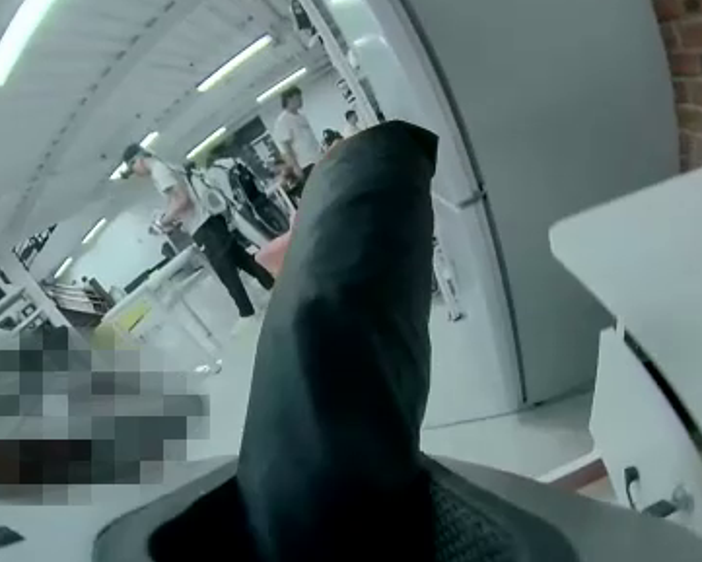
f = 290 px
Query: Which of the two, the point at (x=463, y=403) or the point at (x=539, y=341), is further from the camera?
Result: the point at (x=463, y=403)
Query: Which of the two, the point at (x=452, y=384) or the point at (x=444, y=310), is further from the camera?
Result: the point at (x=444, y=310)
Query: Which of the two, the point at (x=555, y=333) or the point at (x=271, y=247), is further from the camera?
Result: the point at (x=271, y=247)
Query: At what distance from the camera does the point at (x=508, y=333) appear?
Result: 63.4 cm
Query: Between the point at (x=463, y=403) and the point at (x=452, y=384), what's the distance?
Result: 10.1 cm
